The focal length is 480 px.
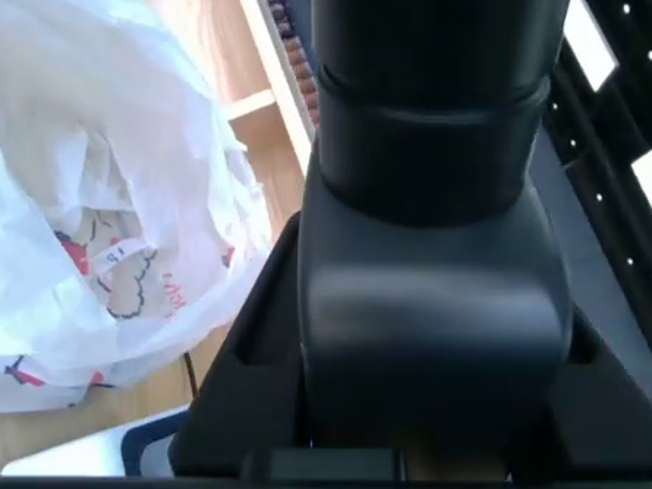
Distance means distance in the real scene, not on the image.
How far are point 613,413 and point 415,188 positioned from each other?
0.157ft

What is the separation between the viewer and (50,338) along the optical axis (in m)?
0.17

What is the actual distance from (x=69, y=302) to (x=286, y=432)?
124 mm

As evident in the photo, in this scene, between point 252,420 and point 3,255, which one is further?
point 3,255

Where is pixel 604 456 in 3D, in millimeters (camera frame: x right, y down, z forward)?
(40, 30, 65)

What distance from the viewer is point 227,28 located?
2.297ft

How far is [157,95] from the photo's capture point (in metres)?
0.42

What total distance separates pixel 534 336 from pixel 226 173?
15.90 inches

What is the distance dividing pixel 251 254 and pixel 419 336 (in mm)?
336

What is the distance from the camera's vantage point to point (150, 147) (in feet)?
1.44

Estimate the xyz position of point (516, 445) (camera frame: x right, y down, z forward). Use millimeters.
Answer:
(31, 33, 75)

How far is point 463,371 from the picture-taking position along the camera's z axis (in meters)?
0.07

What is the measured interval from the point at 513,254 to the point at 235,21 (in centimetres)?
73.2

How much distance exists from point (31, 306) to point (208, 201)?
0.29 meters

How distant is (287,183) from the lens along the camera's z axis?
621mm

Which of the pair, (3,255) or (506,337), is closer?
(506,337)

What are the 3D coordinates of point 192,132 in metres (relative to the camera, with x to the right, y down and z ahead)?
(-0.118, -0.099, 0.431)

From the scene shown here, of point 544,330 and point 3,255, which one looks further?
point 3,255

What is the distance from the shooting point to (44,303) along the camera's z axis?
159 mm

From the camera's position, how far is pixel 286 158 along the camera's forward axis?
2.036ft

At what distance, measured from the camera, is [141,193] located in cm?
43.2
